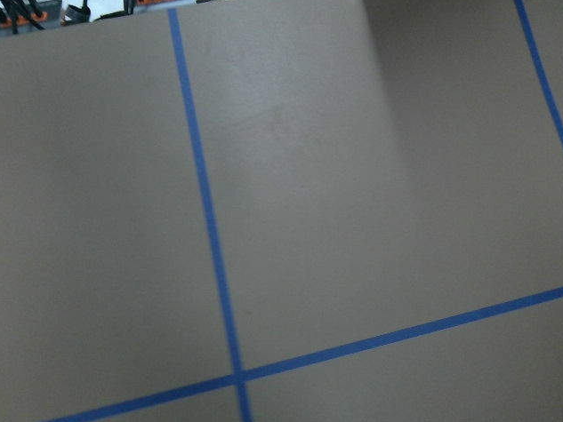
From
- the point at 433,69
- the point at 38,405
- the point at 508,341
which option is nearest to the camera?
the point at 38,405

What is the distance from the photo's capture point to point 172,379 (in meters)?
0.381

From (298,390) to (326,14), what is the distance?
1.285ft

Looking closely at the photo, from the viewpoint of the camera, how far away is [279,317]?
39.8 cm

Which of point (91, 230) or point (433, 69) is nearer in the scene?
point (91, 230)

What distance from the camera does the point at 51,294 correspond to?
0.384 meters

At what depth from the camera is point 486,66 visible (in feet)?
1.500

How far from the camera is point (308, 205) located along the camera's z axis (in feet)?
1.366

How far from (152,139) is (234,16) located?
0.161 metres

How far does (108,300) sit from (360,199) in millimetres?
264

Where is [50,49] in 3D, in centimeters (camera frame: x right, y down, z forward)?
(-23.6, -16.5, 41.9)

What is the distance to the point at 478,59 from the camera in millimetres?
458

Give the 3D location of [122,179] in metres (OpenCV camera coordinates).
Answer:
(-0.157, -0.031, 0.405)

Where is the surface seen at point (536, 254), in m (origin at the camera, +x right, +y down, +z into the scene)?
(0.267, 0.046, 0.429)

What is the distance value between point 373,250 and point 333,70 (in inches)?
7.74

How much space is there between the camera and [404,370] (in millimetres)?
400

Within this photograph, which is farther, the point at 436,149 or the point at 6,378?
the point at 436,149

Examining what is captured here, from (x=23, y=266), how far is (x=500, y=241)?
47.2cm

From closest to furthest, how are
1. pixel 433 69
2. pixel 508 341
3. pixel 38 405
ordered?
pixel 38 405, pixel 508 341, pixel 433 69

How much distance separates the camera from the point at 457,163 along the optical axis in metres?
0.437

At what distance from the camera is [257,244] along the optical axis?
1.333ft

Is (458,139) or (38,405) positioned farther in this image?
(458,139)

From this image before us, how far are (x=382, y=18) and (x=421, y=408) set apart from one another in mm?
410
